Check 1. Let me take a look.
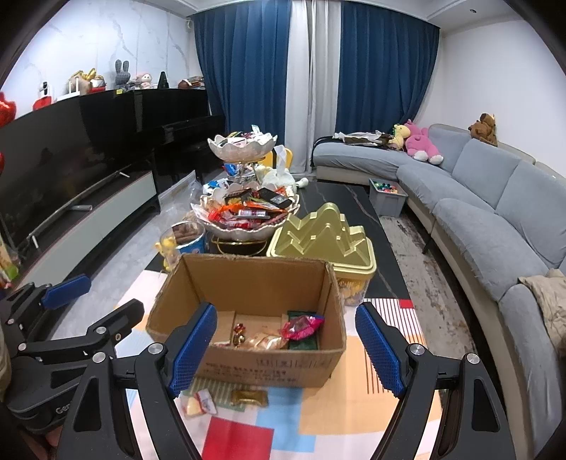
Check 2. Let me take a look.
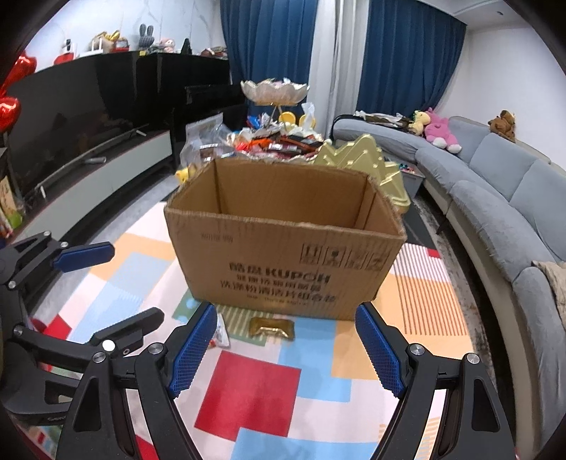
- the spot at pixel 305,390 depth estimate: 8 in
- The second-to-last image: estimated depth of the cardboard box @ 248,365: 9 in
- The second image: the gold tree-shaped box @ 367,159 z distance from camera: 13 in
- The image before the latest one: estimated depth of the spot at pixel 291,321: 13 in
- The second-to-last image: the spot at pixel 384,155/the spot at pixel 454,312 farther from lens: the spot at pixel 384,155
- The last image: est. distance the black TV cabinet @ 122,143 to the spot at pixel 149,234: 55 in
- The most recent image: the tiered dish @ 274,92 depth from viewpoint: 18 in
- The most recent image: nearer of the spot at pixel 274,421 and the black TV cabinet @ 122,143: the spot at pixel 274,421
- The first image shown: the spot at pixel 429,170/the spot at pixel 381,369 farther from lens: the spot at pixel 429,170
